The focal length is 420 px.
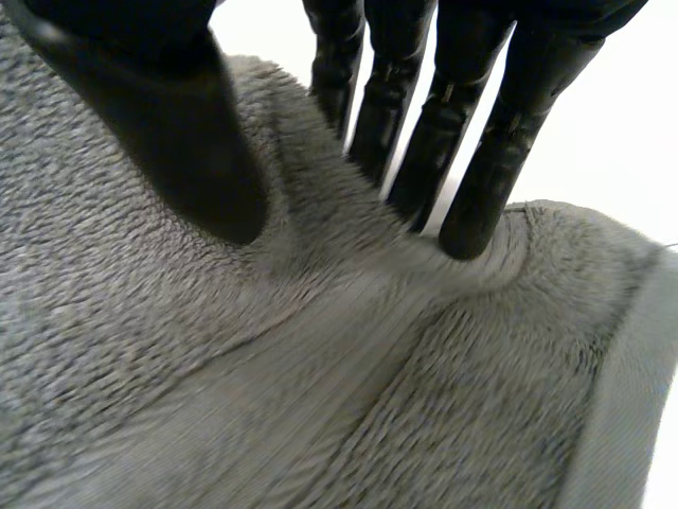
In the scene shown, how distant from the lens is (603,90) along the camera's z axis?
37.2 centimetres
